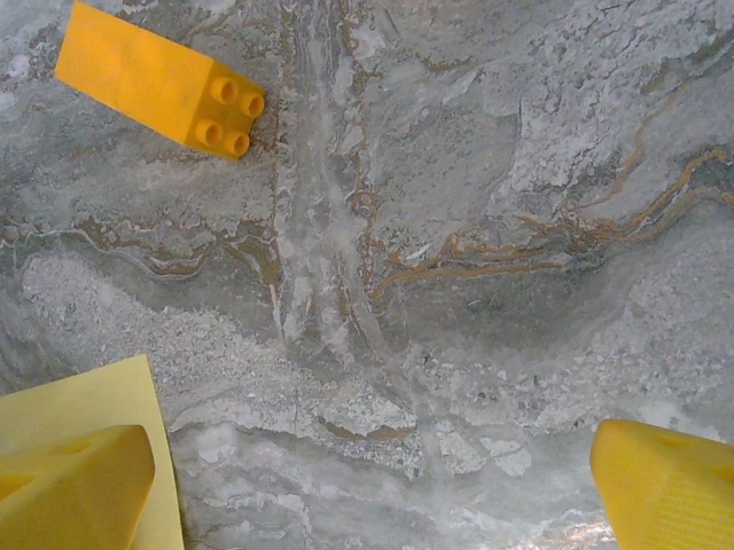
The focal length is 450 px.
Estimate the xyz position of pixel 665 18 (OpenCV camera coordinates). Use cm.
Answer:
(8.7, -7.5, 13.0)

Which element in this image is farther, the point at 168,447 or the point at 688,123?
the point at 168,447

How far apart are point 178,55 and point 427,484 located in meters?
0.178

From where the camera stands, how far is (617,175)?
5.36 inches

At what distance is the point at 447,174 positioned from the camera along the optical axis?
0.156m

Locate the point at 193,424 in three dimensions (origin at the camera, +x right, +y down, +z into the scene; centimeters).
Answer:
(-8.0, 6.8, 20.2)

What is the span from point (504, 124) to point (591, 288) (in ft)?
0.198

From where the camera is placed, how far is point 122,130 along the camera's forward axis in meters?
0.212

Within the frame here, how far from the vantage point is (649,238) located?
134 mm

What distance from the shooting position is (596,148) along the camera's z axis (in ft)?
0.453

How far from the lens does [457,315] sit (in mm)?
156

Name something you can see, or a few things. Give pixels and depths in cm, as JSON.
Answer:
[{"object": "small orange-yellow block", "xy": [161, 77], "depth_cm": 16.1}]

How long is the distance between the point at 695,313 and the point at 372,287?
0.102 metres

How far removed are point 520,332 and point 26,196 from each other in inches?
10.23

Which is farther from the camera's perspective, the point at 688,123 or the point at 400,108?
the point at 400,108

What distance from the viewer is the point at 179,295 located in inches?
7.98

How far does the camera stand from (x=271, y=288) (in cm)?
18.4

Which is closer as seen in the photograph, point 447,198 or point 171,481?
point 447,198
